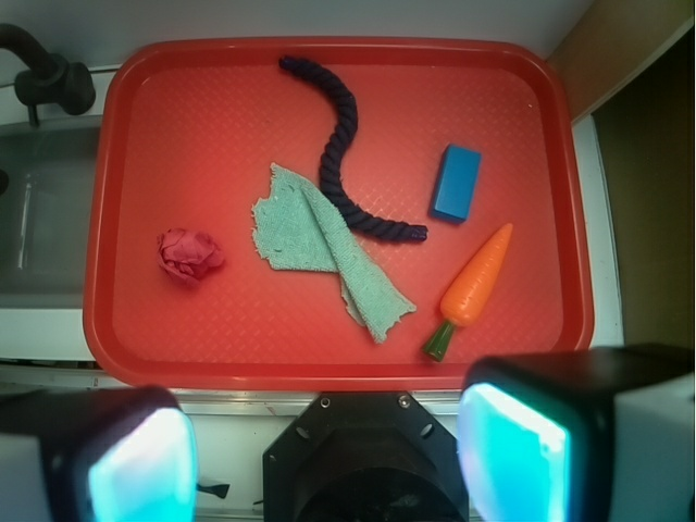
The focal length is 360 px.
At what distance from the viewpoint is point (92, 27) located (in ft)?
0.916

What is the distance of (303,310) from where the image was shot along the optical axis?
0.287 metres

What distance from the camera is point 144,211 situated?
0.965ft

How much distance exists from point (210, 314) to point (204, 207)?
88 millimetres

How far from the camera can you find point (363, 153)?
0.299m

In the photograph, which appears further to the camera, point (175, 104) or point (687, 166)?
point (175, 104)

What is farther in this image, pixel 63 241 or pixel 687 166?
pixel 63 241

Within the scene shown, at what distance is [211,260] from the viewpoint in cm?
27.4

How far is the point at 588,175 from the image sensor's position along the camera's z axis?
11.91 inches

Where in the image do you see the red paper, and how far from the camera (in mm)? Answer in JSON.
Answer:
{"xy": [189, 252], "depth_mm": 259}

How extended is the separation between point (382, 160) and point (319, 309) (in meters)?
0.134

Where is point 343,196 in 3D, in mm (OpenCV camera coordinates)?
(10, -56, 288)

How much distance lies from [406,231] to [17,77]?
0.354 metres

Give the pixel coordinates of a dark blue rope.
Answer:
(343, 152)

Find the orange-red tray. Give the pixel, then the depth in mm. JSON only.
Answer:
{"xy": [196, 120], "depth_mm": 302}

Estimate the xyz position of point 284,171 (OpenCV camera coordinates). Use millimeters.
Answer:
(-38, -78, 295)

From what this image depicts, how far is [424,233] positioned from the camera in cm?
28.8

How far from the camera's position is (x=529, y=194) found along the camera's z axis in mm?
298

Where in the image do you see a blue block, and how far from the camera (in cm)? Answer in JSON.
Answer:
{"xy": [455, 183], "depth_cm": 29.0}

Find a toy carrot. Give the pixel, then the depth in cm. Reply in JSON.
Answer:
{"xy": [473, 285], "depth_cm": 27.6}

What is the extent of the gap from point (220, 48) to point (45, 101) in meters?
0.159

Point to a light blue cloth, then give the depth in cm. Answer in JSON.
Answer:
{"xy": [326, 246], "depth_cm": 28.8}
